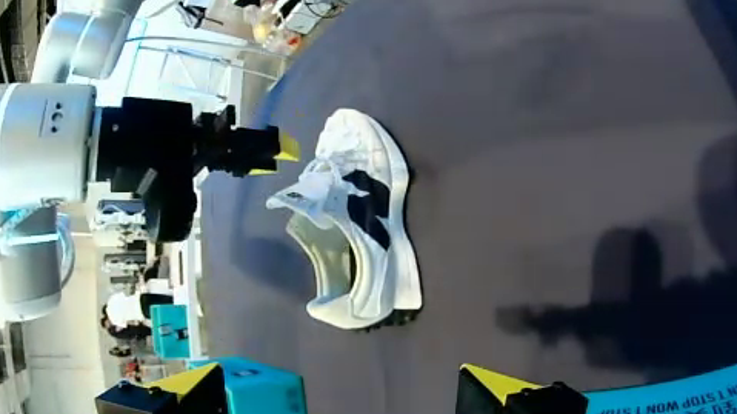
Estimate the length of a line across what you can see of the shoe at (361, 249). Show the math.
Physical size ≈ 22.5 cm
Edge pixels: (319, 139), (388, 320)
Apparent size = √((388 - 319)² + (320 - 139)²) = 194 px
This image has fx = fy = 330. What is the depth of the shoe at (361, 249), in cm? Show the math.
Distance = focal length × physical size / apparent size = 330 × 22.5 / 194 = 38.3 cm
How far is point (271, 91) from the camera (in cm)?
71.7
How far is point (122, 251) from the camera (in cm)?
503.1
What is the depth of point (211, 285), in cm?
101.9
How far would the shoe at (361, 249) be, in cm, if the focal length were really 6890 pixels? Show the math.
Distance = focal length × physical size / apparent size = 6890 × 22.5 / 194 = 799.1 cm
